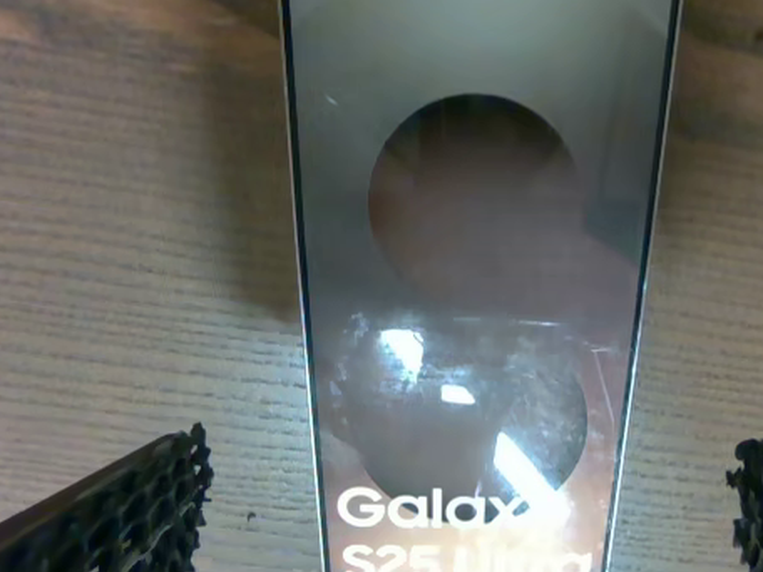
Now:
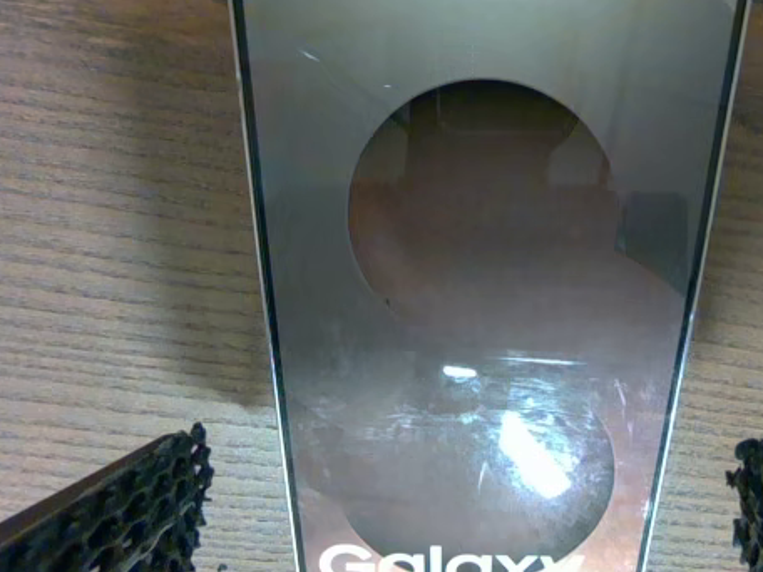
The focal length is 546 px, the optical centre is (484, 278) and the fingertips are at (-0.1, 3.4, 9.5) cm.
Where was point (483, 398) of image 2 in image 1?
[477, 355]
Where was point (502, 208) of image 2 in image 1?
[492, 197]
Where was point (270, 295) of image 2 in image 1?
[304, 267]
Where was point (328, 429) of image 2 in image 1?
[348, 381]
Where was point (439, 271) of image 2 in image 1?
[441, 249]
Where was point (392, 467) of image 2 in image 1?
[400, 416]
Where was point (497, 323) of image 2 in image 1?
[489, 292]
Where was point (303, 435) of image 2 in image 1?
[327, 387]
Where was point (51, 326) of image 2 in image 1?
[120, 298]
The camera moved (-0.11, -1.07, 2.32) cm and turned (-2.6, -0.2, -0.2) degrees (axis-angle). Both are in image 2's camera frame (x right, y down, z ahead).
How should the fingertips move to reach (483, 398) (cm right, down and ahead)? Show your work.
Same point in image 1: (477, 355)
Lens distortion: small
Corrected for the turn = (477, 355) rotated by (2.6, 0.2, 0.2) degrees = (479, 330)
Parallax in y = 330 - 398 = -68 px
Pixels from centre = 330 - 278 = 52 px
Depth = (focal length * move down - pixels from centre * move ahead) / parallax = (546 * (-1.07) - 52 * 2.32) / (-68) = (-584.22 - 120.64) / (-68) = -704.86 / (-68) = 10.4 cm
Right of the camera = (x - centre x) * depth / focal length = (483 - 484) * 10.4 / 546 = 0.0 cm
Down from the camera = (y - centre y) * depth / focal length = (398 - 278) * 10.4 / 546 = 2.3 cm
From the fingertips = (right, down, depth) - fingertips = (0.0, 2.3, 10.4) - (-0.1, 3.4, 9.5) = (0.1, -1.1, 0.9) cm
If I closed now, would that point be between the fingertips? maybe
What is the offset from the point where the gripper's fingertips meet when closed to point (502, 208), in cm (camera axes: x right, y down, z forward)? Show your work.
Same point in image 1: (492, 197)
Lens distortion: small
Corrected for the turn = (492, 197) rotated by (2.6, 0.2, 0.2) degrees = (494, 172)
Parallax in y = 172 - 208 = -36 px
Pixels from centre = 172 - 278 = -106 px
Depth = (focal length * move down - pixels from centre * move ahead) / parallax = (546 * (-1.07) - (-106) * 2.32) / (-36) = (-584.22 - (-245.92)) / (-36) = -338.3 / (-36) = 9.4 cm
Right of the camera = (x - centre x) * depth / focal length = (502 - 484) * 9.4 / 546 = 0.3 cm
Down from the camera = (y - centre y) * depth / focal length = (208 - 278) * 9.4 / 546 = -1.2 cm
From the fingertips = (right, down, depth) - fingertips = (0.3, -1.2, 9.4) - (-0.1, 3.4, 9.5) = (0.4, -4.6, -0.1) cm
If I closed now, would that point be between the fingertips? no
